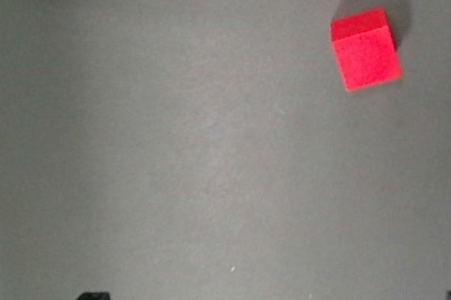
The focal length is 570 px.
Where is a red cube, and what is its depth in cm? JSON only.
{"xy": [362, 37], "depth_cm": 33.7}
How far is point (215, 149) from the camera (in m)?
0.421
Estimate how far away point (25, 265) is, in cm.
47.0
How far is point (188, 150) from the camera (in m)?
0.422
